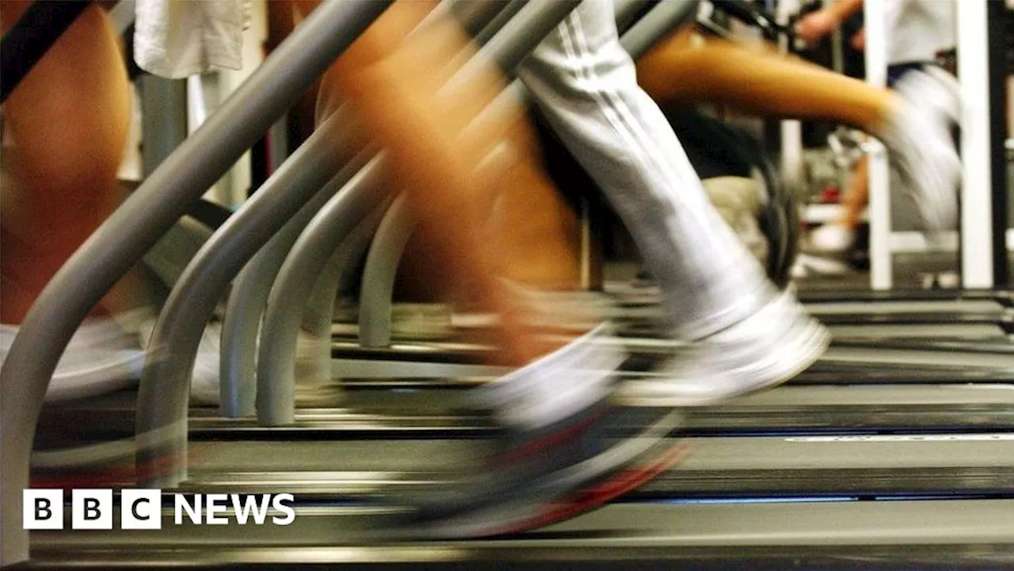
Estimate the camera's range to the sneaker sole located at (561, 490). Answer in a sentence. The sneaker sole located at (561, 490) sits 194.2 cm from the camera.
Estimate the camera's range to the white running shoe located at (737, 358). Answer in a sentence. The white running shoe located at (737, 358) sits 234.3 cm from the camera.
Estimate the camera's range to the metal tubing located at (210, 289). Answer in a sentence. The metal tubing located at (210, 289) sits 218.9 cm from the camera.
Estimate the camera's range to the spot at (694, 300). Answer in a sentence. The spot at (694, 300) sits 237.4 cm from the camera.
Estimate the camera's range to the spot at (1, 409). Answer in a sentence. The spot at (1, 409) sits 189.9 cm from the camera.
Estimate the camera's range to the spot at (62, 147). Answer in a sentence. The spot at (62, 147) sits 232.5 cm from the camera.
